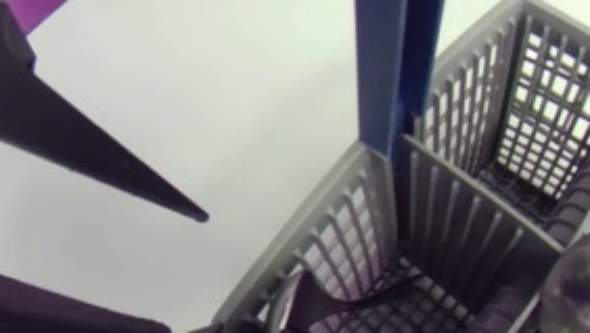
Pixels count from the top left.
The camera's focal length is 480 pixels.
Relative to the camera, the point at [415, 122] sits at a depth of 5.3 inches.
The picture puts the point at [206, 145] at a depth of 11.4 inches.
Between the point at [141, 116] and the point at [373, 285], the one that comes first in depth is the point at [373, 285].
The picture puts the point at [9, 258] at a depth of 11.2 inches.
